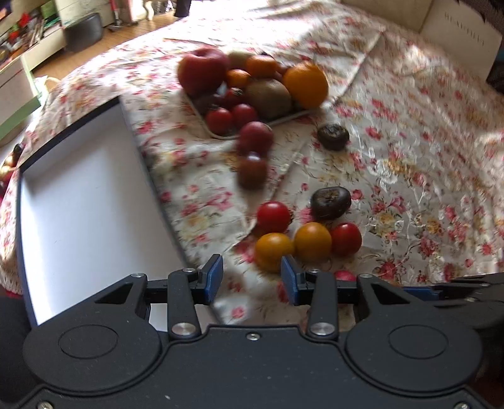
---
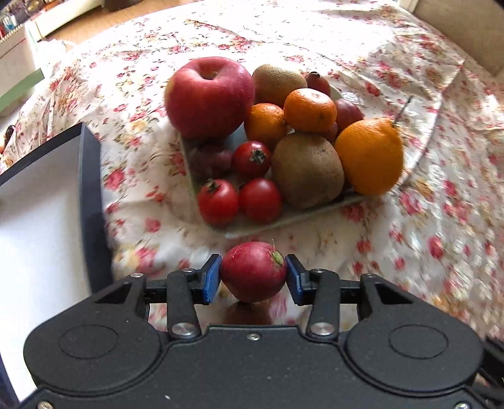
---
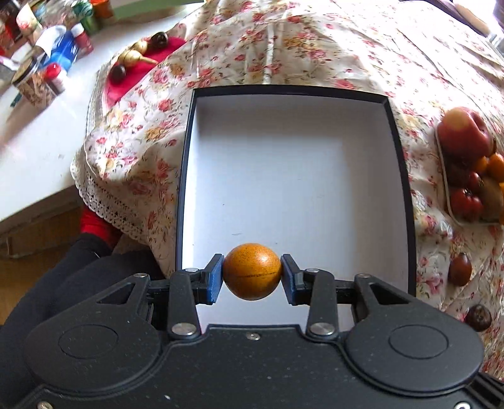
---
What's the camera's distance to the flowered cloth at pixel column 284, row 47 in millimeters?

roughly 294 millimetres

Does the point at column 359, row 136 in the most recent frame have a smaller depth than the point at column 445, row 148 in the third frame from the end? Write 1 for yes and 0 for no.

1

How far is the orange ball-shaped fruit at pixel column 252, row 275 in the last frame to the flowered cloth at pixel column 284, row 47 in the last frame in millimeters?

roughly 329 millimetres

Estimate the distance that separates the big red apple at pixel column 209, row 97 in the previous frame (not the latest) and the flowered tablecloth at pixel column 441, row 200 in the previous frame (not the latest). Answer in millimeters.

roughly 260 millimetres

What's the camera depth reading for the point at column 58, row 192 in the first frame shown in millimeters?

roughly 249 millimetres

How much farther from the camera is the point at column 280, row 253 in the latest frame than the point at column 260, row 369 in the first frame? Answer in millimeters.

171 millimetres

